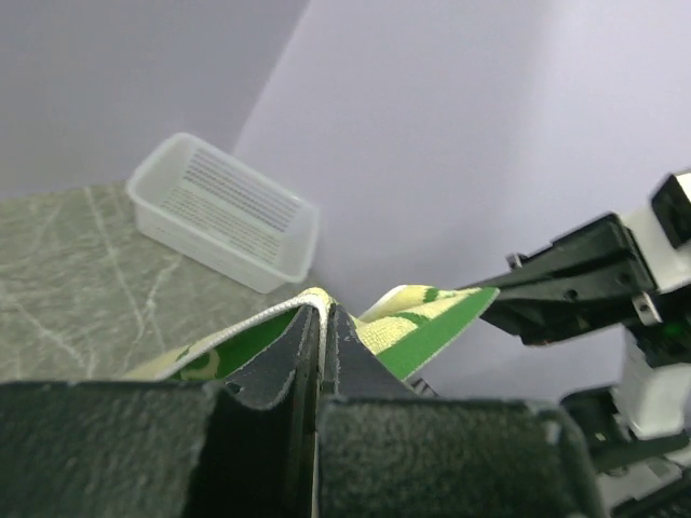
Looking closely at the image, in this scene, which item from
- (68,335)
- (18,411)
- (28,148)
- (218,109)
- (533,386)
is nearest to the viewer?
(18,411)

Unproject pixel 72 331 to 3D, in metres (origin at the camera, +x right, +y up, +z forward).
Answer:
(-0.390, -0.101, 0.602)

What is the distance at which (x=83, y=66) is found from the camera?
61.6cm

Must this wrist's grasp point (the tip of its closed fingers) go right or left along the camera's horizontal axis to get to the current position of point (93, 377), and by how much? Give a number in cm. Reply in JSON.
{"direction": "left", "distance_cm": 34.1}

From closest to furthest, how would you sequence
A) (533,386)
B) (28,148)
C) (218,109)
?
(28,148) → (533,386) → (218,109)

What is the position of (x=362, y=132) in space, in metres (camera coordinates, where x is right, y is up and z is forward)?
(0.037, 0.263, 0.858)

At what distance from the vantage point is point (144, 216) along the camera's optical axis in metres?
0.723

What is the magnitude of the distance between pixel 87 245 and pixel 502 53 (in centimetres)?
76.3

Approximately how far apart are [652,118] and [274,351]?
0.762 meters

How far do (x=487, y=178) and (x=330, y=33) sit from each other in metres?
0.418

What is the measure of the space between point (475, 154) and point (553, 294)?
0.523 meters

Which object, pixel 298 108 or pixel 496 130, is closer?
pixel 496 130

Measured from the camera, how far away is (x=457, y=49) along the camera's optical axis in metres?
0.725

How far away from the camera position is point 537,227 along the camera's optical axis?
0.751 meters

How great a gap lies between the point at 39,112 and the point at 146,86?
171 millimetres

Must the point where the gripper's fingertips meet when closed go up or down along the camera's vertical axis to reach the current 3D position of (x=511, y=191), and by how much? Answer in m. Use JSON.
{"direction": "up", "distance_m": 0.143}

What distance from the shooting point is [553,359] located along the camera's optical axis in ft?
2.646

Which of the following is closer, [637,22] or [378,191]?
[637,22]

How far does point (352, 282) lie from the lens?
976mm

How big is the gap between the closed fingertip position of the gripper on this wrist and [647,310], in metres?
0.252

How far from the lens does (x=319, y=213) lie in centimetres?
96.8

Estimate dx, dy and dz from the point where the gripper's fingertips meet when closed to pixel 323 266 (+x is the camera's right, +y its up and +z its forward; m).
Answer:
(-0.043, 0.007, 0.855)

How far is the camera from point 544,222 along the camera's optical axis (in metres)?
0.744

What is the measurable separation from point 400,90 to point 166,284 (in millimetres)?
557

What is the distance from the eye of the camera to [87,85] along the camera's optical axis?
643mm

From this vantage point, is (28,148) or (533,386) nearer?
(28,148)

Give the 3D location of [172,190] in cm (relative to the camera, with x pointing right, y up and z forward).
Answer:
(-36.3, 15.0, 88.8)
